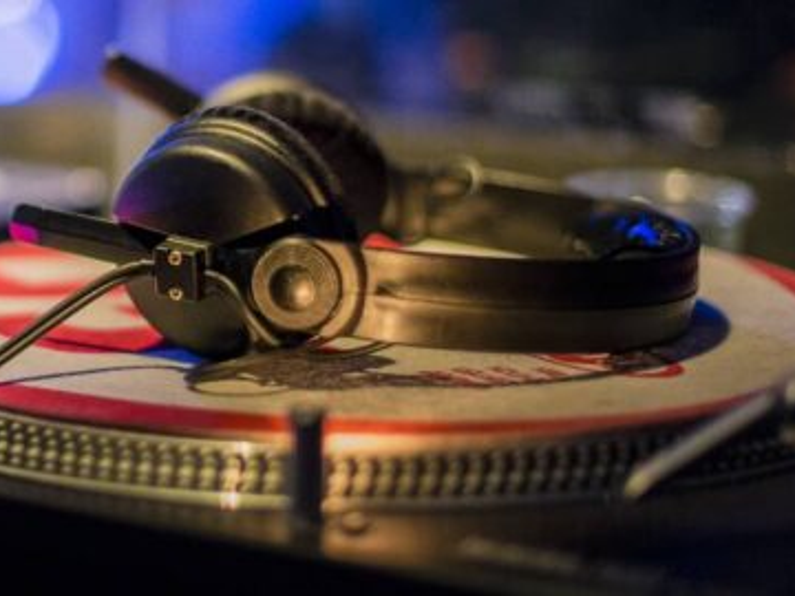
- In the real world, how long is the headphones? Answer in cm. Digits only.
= 19.4
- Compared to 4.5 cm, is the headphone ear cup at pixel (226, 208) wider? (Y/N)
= Y
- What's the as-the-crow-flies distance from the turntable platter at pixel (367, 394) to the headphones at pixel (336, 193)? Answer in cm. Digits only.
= 6.2
